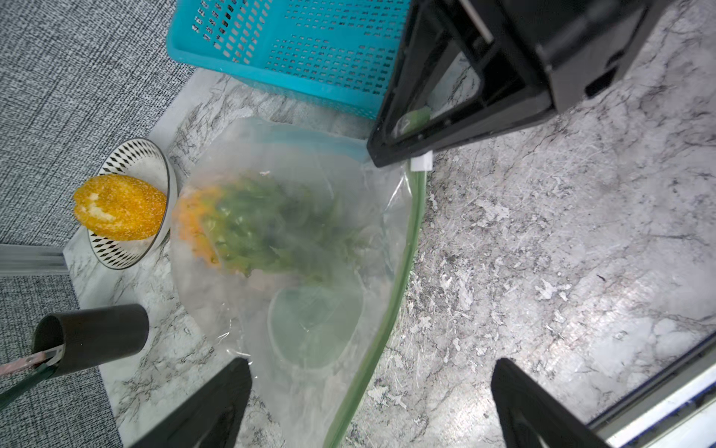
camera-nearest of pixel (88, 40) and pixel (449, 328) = pixel (449, 328)
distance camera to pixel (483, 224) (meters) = 0.264
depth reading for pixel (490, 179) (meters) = 0.267
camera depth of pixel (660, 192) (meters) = 0.220
